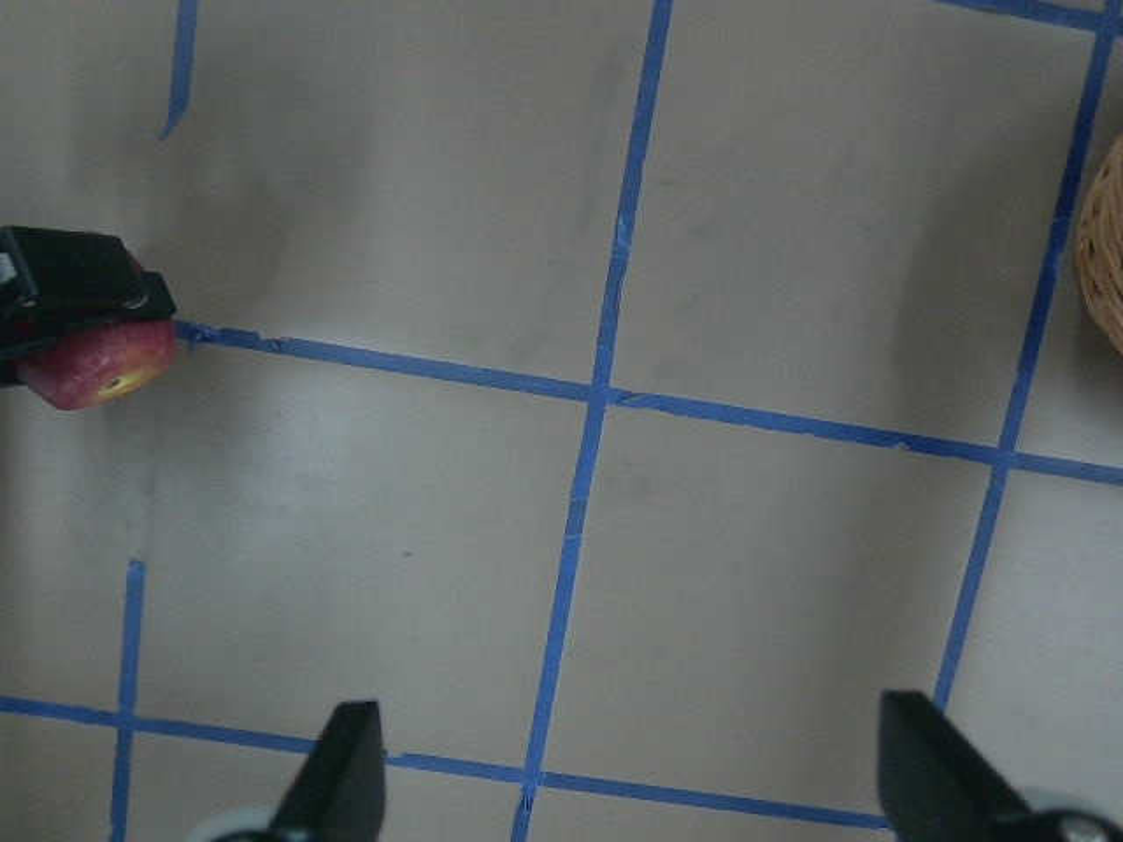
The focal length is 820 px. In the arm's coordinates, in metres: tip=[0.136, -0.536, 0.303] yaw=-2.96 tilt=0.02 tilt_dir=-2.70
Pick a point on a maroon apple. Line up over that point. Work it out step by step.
Maroon apple: at (107, 360)
Spot straight below the gripper: (576, 466)
Gap right in the image ~ -0.213 m
Gap up in the image ~ 0.067 m
Image right, in the arm's axes = (cos(yaw), sin(yaw)) = (cos(-2.96), sin(-2.96)) = (-0.984, -0.181)
Image up, in the arm's axes = (-sin(yaw), cos(yaw)) = (0.181, -0.984)
Move = gap right * image right + gap up * image up = -0.213 * (-0.984, -0.181) + 0.067 * (0.181, -0.984) = (0.222, -0.027) m
Target = tip + move = (0.136, -0.536) + (0.222, -0.027) = (0.358, -0.563) m
Distance to move = sqrt(0.222**2 + (-0.027)**2) = 0.224 m
Lined up to begin with (within 0.02 m)? 0.224 >= 0.02, so no
